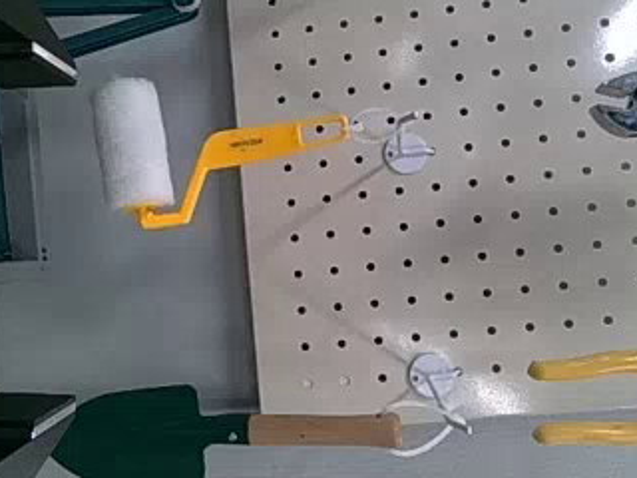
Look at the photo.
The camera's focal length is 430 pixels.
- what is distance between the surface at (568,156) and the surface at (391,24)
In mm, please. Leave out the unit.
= 177
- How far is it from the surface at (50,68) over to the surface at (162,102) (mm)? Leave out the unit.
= 296
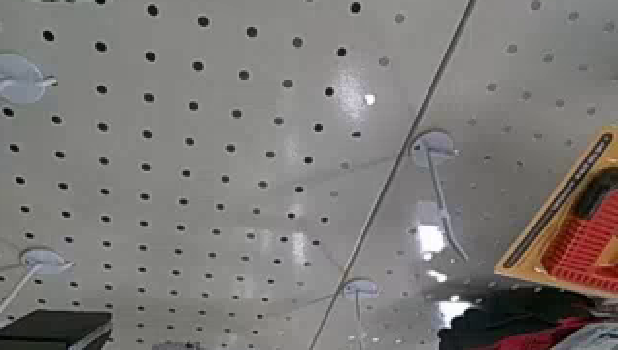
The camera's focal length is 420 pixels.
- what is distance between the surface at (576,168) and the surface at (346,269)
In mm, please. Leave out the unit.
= 211
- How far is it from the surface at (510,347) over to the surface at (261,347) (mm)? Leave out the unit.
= 265
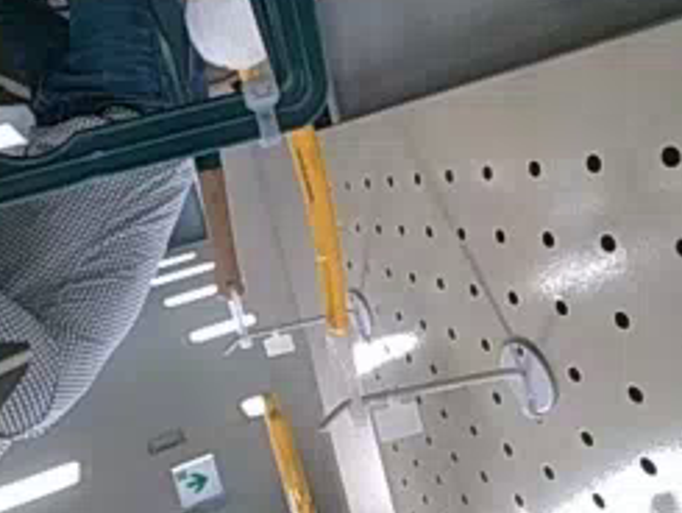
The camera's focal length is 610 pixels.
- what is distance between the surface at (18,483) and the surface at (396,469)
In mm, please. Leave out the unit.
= 3722
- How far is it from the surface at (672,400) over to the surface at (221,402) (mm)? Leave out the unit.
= 3758
